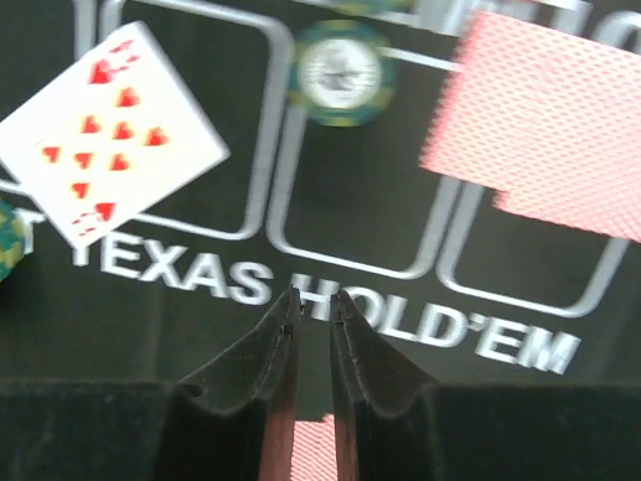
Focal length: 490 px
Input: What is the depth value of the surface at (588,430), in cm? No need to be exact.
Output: 3 cm
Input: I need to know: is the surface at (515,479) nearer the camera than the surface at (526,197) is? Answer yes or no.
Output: yes
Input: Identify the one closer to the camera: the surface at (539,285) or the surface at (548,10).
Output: the surface at (548,10)
